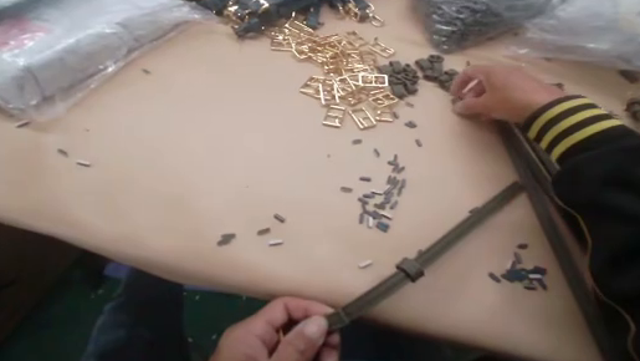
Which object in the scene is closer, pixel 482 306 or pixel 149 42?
pixel 482 306

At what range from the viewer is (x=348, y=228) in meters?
0.32

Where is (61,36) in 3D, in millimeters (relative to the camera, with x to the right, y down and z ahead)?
(-225, -166, 326)

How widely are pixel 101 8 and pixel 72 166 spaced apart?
202mm

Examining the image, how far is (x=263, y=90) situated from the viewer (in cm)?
37.9

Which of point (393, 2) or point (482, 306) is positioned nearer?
point (482, 306)

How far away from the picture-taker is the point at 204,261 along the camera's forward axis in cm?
30.8

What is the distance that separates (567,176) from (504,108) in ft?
0.29

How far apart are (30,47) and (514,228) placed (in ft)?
1.48

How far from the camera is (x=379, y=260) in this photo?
31.6 cm

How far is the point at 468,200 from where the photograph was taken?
34.6cm

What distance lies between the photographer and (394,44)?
1.407ft

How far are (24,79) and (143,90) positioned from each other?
0.09 meters

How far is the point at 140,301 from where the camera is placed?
0.64 metres

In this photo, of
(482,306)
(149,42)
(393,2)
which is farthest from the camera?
(393,2)

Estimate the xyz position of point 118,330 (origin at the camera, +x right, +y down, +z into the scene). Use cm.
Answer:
(-25.4, 24.2, 58.9)

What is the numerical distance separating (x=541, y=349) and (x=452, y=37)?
0.39 m

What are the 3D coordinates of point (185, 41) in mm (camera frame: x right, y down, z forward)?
(-143, -196, 394)

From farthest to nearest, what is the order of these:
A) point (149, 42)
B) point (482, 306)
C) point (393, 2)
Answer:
point (393, 2) → point (149, 42) → point (482, 306)

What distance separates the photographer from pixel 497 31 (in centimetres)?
44.1

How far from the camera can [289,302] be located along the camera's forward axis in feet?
0.95

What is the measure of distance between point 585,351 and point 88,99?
0.47 metres
